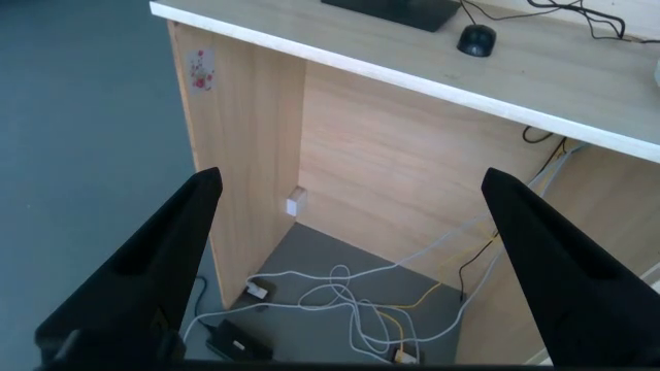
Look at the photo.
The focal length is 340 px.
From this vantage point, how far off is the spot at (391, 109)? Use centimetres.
Approx. 102.7 centimetres
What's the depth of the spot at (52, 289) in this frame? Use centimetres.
Approx. 126.8 centimetres
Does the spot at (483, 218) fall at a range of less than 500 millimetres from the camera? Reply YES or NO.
NO
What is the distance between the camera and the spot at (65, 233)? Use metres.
Approx. 1.431 metres
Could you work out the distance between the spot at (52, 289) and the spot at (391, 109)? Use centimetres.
Approx. 143.2 centimetres
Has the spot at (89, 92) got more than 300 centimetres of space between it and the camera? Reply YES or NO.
NO
